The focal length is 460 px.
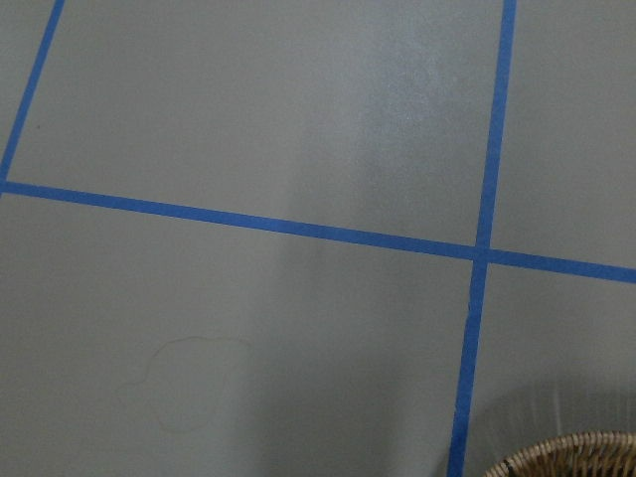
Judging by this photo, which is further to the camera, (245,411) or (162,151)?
(162,151)

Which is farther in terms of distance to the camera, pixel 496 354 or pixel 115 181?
pixel 115 181

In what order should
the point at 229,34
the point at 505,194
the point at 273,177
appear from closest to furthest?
1. the point at 505,194
2. the point at 273,177
3. the point at 229,34

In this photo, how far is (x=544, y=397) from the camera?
309 millimetres

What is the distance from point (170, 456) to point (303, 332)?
0.131 meters

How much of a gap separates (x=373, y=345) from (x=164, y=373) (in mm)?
157

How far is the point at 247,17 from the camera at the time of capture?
397 millimetres

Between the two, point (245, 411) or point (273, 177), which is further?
point (273, 177)

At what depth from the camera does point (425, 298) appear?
331mm

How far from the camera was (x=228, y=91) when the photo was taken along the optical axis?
38.5 cm

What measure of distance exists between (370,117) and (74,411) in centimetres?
32.1

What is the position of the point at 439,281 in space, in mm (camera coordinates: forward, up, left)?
(332, -32, -88)

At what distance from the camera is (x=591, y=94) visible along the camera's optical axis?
345 millimetres

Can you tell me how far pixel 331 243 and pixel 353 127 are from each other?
95 mm

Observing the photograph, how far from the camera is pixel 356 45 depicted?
14.90 inches

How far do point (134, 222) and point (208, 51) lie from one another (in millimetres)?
159

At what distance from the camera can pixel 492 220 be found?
1.104ft

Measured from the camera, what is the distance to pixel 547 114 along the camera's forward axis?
34.7cm

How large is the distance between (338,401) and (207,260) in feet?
0.474

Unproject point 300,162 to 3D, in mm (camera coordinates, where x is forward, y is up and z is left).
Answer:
(364, 59, 14)

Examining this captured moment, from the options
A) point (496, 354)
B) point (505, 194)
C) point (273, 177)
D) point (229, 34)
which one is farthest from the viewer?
point (229, 34)

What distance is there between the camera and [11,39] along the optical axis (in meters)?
0.424

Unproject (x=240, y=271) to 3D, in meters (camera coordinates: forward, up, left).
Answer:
(0.352, -0.027, 0.059)
